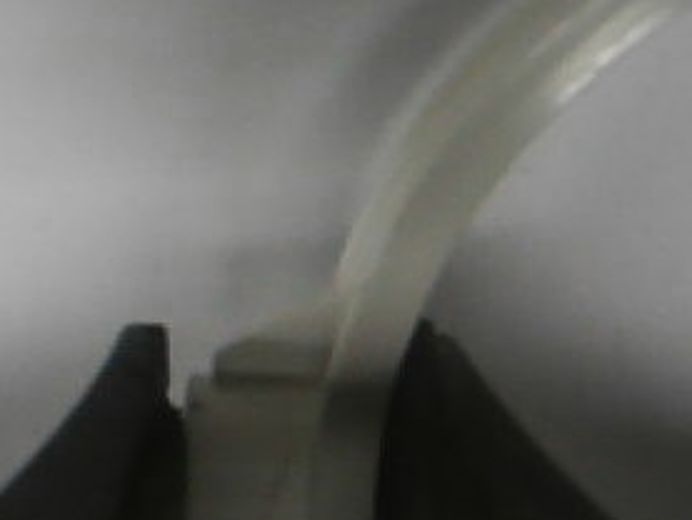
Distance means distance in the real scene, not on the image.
Measure point (331, 513) to point (318, 376), straight line. Tell me briefly.
Answer:
~1.3 cm
Point (98, 441) and point (578, 231): distance? Tell me briefly.
Answer:
Looks like 7.7 cm.
What distance is point (578, 231) from the camera at? Tell me briefly.
Answer:
Roughly 15.6 cm from the viewpoint.
Taking 7 cm as the threshold, is point (98, 441) beyond it from the camera? True or false?
Answer:
True
Say whether point (223, 271) sits closer to the lens than point (318, 376) does. True or false?
Answer:
False
Length of the straight line joining point (223, 271) and point (413, 186)? Tell me briefly.
Answer:
4.0 cm or so.
